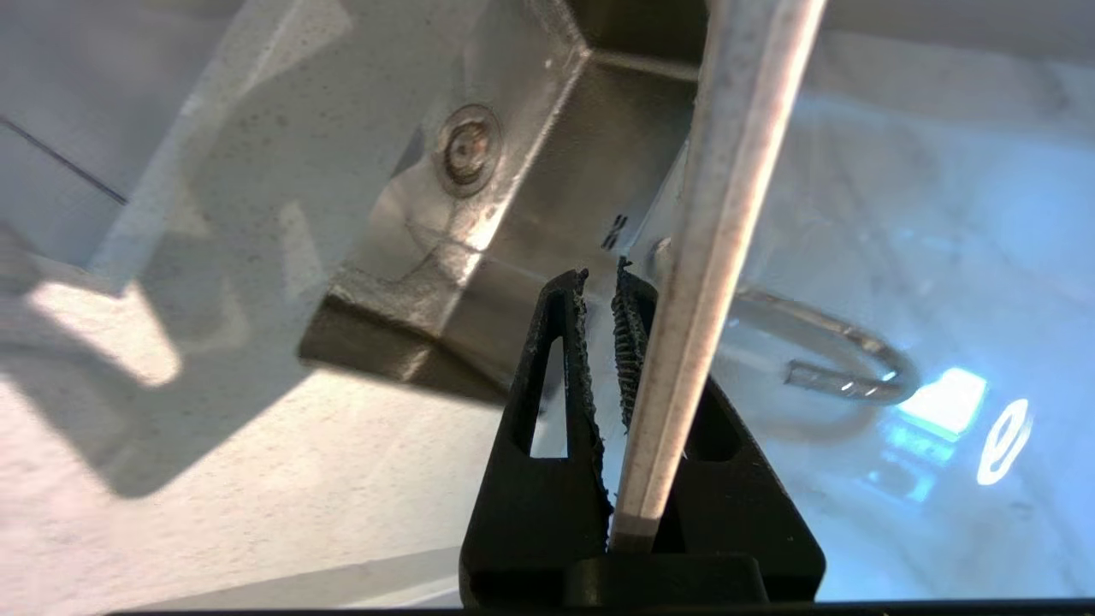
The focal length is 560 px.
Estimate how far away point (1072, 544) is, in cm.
54.4
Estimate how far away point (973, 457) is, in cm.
58.9
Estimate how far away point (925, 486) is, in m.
0.60
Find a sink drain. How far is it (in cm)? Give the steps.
Location: (469, 138)
Endpoints: (452, 193), (482, 105)
Size in pixels = √((482 − 452)² + (193 − 105)²) = 93 px
Real size ≈ 11.4 cm
Distance = focal length × real size ÷ size in pixels = 560 × 11.4 ÷ 93 = 68.6 cm
